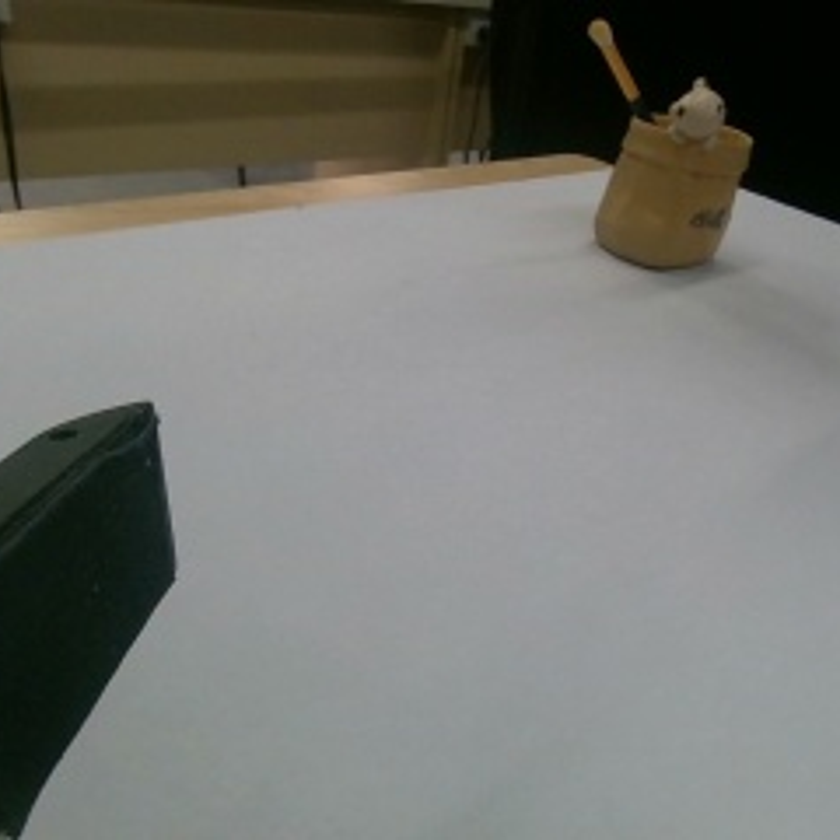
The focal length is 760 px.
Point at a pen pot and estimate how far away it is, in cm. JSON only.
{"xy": [663, 215], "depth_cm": 43.9}
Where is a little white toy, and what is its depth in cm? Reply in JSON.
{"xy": [698, 113], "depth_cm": 40.7}
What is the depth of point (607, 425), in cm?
30.1
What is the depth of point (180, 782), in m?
0.157
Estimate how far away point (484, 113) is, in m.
1.920
